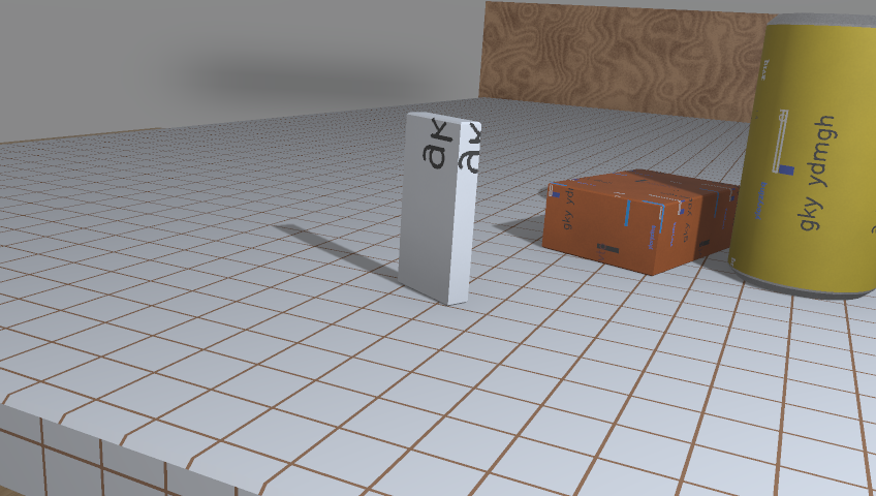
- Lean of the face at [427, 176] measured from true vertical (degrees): 0 deg
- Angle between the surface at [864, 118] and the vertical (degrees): 0 deg
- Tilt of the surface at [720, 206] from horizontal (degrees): 90 deg
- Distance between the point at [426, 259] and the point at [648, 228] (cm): 11.5 cm
